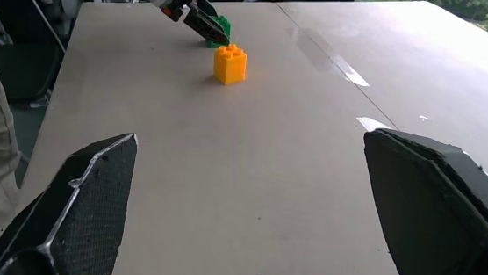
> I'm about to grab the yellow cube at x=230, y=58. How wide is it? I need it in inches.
1.6 inches
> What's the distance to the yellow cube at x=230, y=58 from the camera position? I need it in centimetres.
43.6 centimetres
